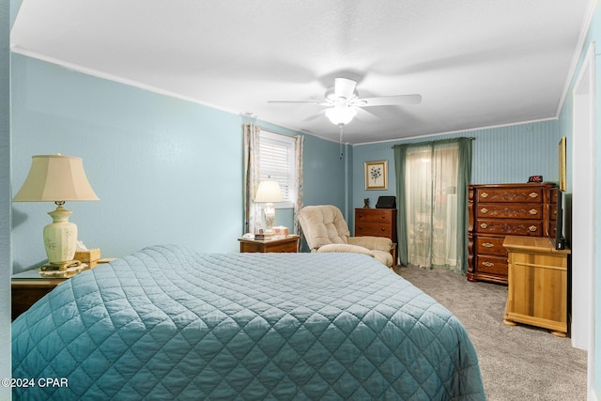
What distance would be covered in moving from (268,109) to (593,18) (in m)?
3.02

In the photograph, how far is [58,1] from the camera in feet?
5.83

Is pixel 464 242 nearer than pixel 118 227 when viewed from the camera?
No

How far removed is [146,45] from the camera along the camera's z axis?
229 centimetres

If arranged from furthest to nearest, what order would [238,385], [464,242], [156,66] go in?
[464,242] → [156,66] → [238,385]

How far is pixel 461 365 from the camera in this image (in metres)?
1.28

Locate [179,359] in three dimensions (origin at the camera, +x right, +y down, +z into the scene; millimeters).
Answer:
(-446, 586, 1098)

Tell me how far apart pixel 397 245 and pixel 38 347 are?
5.40m

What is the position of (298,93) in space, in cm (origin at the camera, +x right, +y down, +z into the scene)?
(-3, -117, 326)

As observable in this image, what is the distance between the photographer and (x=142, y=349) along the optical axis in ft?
3.62

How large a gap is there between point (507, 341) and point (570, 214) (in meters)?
1.44

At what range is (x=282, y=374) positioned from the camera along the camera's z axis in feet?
3.60

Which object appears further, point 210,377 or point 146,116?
point 146,116

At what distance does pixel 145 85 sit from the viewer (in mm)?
3045

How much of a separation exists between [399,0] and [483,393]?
2.05 m

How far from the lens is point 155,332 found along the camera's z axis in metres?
1.14

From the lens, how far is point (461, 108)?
383 centimetres

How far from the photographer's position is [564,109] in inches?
132

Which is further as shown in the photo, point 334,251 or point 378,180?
point 378,180

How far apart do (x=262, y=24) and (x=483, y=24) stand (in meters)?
1.47

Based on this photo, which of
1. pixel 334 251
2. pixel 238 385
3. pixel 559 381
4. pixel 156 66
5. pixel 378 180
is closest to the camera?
pixel 238 385

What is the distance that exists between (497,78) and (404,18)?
61.9 inches

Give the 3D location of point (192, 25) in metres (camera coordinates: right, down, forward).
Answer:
(-0.74, -1.19, 2.03)
